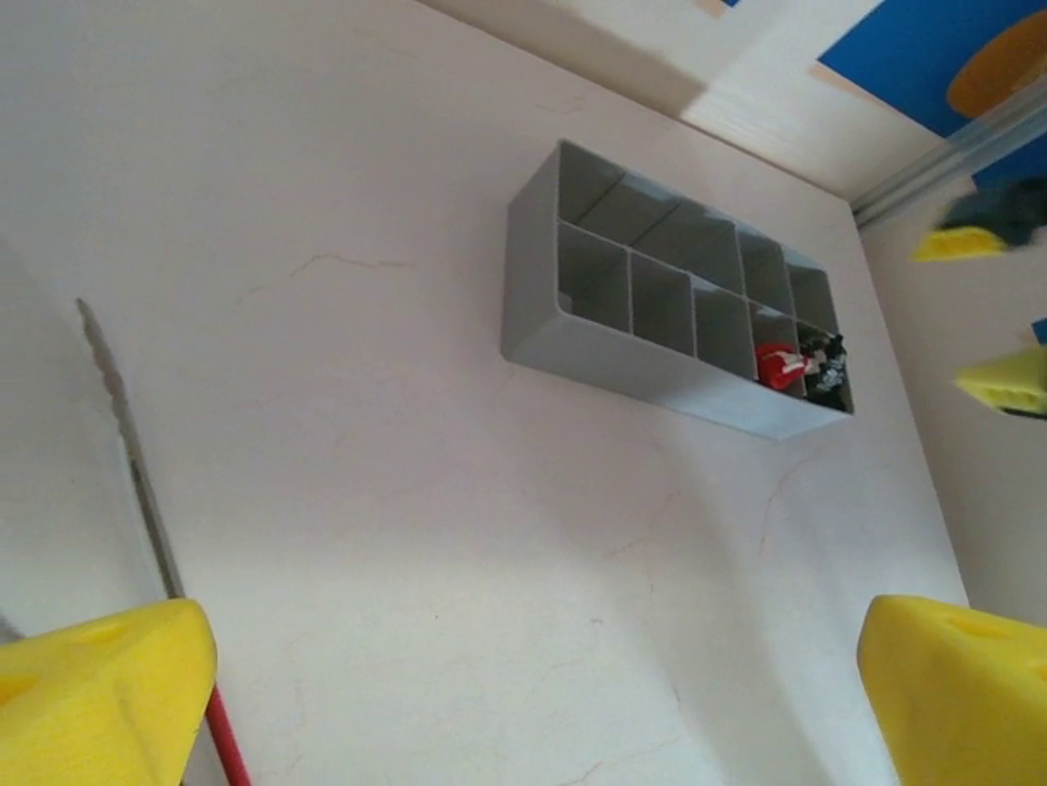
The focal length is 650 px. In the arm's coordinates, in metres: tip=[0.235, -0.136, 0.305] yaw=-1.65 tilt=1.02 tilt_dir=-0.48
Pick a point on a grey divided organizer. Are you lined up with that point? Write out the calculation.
Grey divided organizer: pixel (591, 336)
Where the gripper would land if lowered vertically: (226, 685)
Offset right in the picture ≈ 0.181 m
Offset up in the picture ≈ 0.217 m
Picture right, in the arm's axes = (cos(yaw), sin(yaw)) = (cos(-1.65), sin(-1.65)) = (-0.079, -0.997)
Picture up, in the arm's axes = (-sin(yaw), cos(yaw)) = (0.997, -0.079)
Move = offset right × picture right + offset up × picture up = 0.181 × (-0.079, -0.997) + 0.217 × (0.997, -0.079) = (0.202, -0.198) m
Target = tip + move = (0.235, -0.136) + (0.202, -0.198) = (0.437, -0.334) m
Length of the move = √(0.202² + (-0.198)²) = 0.283 m
Lined up (within 0.02 m)? 0.283 ≥ 0.02, so no
